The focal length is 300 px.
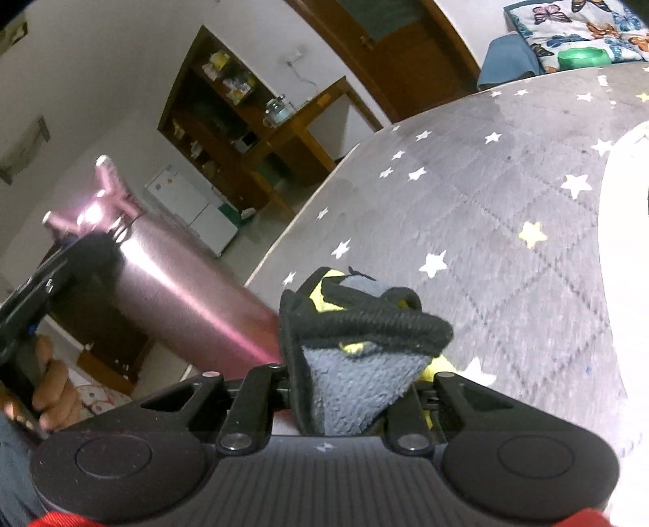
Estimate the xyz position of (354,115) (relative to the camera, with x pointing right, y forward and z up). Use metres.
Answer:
(0.279, 2.358, 1.453)

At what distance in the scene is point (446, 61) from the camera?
1.715 metres

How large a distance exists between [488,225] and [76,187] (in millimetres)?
5191

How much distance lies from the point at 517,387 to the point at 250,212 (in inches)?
188.19

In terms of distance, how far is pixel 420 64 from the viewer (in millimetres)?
1857

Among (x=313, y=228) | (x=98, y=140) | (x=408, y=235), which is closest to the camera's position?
(x=408, y=235)

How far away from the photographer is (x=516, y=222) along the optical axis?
7.58 inches

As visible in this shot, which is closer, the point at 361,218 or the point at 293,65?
the point at 361,218

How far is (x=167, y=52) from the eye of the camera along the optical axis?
250.7 centimetres

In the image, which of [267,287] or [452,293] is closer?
[452,293]

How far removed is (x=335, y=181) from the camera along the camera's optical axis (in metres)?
0.531

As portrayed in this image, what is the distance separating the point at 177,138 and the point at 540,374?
5.287 m

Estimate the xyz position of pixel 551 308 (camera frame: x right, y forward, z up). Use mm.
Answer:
(131, 136, -15)

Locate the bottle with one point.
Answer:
[182,291]

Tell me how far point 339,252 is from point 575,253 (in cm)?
24.9

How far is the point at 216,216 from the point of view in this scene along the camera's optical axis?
442.6 centimetres

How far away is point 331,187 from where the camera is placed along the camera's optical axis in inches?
20.54

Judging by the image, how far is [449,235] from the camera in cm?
23.9

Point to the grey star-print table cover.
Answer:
(507,194)
